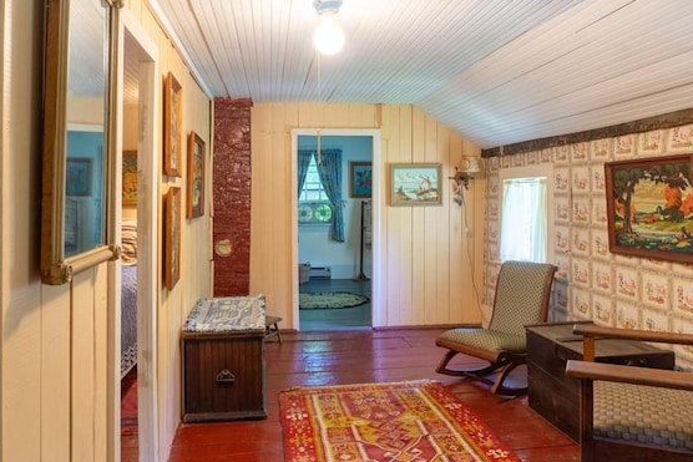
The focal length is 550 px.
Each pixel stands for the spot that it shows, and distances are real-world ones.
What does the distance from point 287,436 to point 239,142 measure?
9.59 ft

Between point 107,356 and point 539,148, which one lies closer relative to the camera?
point 107,356

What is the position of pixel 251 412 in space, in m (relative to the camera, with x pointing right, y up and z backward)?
(-0.58, -1.11, -3.33)

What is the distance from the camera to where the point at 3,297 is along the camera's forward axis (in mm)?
965

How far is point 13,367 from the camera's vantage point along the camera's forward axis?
1002mm

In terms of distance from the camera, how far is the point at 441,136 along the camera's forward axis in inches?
219

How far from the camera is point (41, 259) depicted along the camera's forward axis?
1.07 metres

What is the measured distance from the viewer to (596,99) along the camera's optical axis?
3338 mm

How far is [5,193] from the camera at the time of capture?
0.97 m

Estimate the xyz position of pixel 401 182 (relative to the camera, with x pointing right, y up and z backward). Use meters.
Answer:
(0.56, 0.49, -5.53)

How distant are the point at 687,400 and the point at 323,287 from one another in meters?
6.40

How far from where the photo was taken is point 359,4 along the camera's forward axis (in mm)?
2650

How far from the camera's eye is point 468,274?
565 cm

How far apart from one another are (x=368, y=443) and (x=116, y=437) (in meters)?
1.58

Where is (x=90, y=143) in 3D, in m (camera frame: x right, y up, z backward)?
(-0.60, 0.20, -1.28)

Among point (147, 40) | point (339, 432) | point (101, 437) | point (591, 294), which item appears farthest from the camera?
point (591, 294)

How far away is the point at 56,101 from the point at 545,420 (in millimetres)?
3110

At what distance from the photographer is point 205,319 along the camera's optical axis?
3.55 metres

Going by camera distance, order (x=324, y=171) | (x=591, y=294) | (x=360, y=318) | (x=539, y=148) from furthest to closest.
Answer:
(x=324, y=171) > (x=360, y=318) > (x=539, y=148) > (x=591, y=294)

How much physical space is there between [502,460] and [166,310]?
1.85 m

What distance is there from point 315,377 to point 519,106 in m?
2.54

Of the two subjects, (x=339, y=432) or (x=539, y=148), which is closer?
(x=339, y=432)

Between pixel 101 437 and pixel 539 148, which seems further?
pixel 539 148
